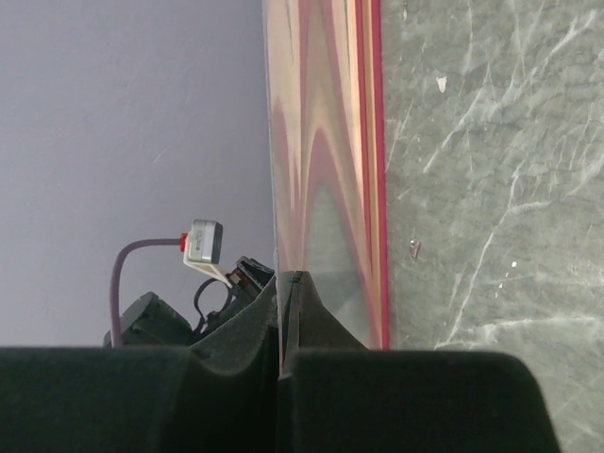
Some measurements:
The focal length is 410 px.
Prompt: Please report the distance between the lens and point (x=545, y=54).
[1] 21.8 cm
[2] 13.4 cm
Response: 1

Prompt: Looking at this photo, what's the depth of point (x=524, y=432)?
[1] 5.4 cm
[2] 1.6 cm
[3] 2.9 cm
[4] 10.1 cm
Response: 3

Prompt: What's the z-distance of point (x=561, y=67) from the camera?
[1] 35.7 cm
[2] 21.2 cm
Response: 2

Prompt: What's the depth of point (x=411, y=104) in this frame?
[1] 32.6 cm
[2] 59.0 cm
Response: 1

